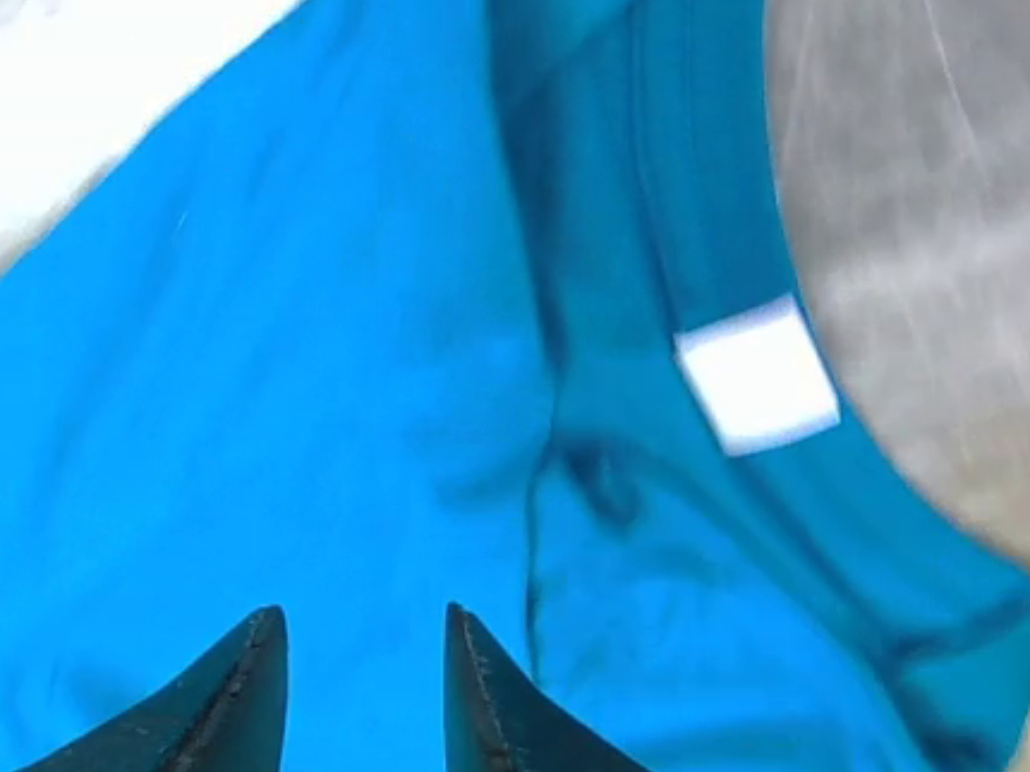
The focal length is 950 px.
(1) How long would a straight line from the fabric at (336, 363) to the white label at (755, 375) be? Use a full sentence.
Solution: The actual distance between the fabric at (336, 363) and the white label at (755, 375) is close to 86 millimeters.
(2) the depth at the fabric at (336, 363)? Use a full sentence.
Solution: The camera sees the fabric at (336, 363) at a depth of 201 millimeters.
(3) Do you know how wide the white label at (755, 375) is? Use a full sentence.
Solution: Measured across, the white label at (755, 375) comes to 24 millimeters.
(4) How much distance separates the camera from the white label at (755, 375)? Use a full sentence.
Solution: By my estimate, the white label at (755, 375) is 191 millimeters from the camera.
